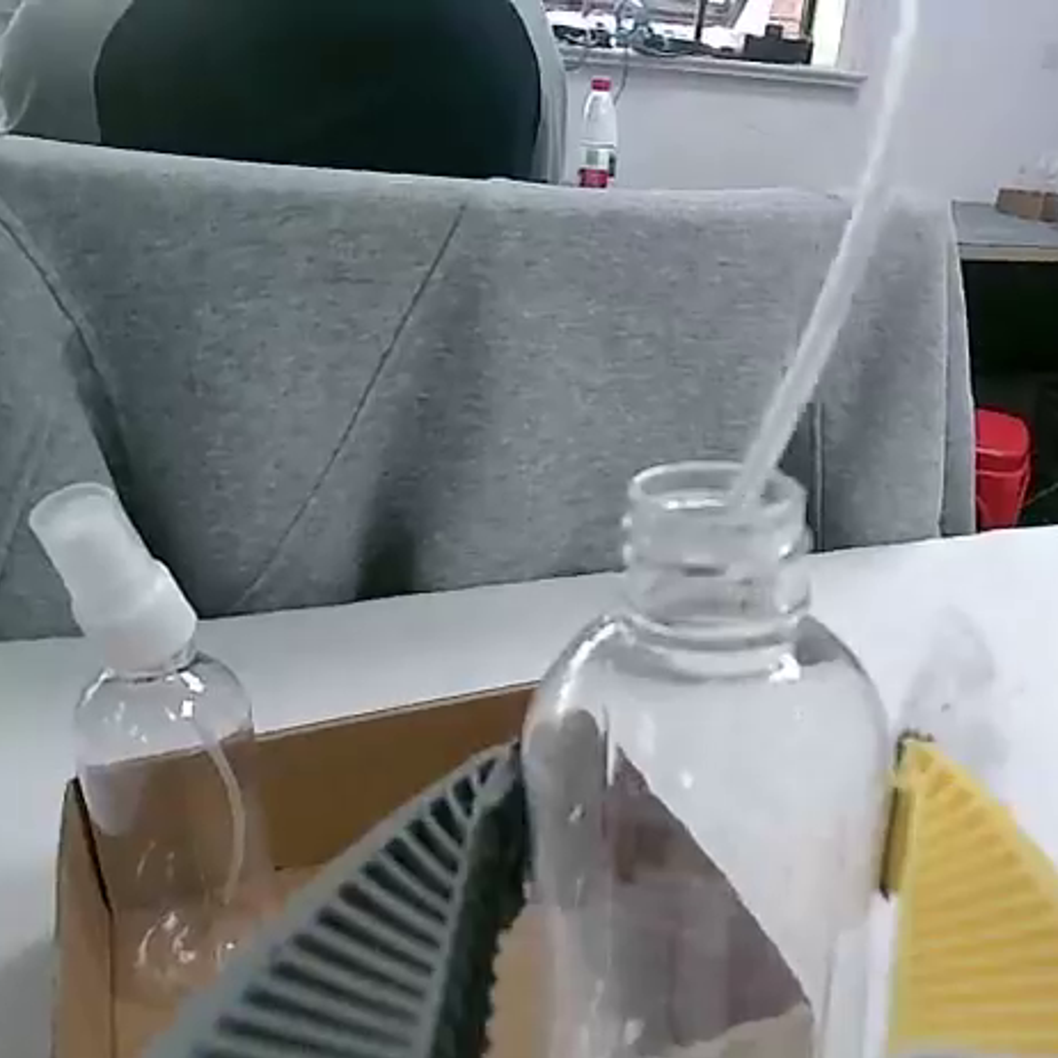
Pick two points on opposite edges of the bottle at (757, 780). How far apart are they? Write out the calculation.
Physical size ≈ 4.1 cm
Endpoints: (525, 780), (887, 780)
Size in pixels = 887 − 525 = 362 px
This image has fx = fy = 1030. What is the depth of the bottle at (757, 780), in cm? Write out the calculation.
Depth = focal length × physical size ÷ size in pixels = 1030 × 4.1 ÷ 362 = 11.7 cm
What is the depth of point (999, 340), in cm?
261.8
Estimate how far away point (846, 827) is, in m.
0.113
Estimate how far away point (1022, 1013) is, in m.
0.087
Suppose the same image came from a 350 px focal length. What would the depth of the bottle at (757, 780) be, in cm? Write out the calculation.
Depth = focal length × physical size ÷ size in pixels = 350 × 4.1 ÷ 362 = 4.0 cm
